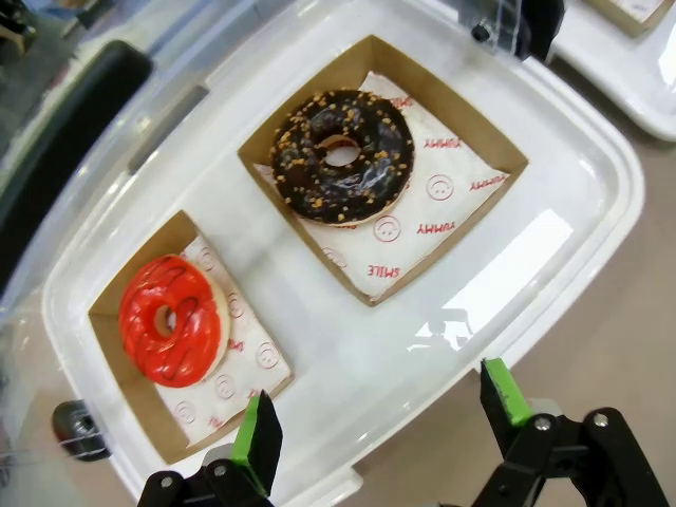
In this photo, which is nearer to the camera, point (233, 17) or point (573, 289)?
point (573, 289)

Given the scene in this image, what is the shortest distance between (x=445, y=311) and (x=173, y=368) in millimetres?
171

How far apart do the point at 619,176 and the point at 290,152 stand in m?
0.237

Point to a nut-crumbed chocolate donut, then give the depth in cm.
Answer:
(342, 155), 25.2 cm

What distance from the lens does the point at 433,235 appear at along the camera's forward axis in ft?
0.775

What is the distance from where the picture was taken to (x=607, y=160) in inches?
8.71

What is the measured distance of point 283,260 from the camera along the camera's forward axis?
23.9 centimetres

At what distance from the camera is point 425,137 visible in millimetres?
249

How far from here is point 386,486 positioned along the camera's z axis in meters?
0.219

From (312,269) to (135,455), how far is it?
17.7 centimetres

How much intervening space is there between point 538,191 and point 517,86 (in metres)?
0.082

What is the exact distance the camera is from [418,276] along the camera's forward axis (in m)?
0.231

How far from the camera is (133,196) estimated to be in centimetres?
25.1

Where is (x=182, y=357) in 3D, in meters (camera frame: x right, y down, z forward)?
(-0.091, 0.059, 0.220)

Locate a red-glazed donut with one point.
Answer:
[168,319]

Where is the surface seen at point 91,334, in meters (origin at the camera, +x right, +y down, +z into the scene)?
(-0.194, 0.059, 0.268)

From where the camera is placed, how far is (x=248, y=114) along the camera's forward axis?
26.5 cm
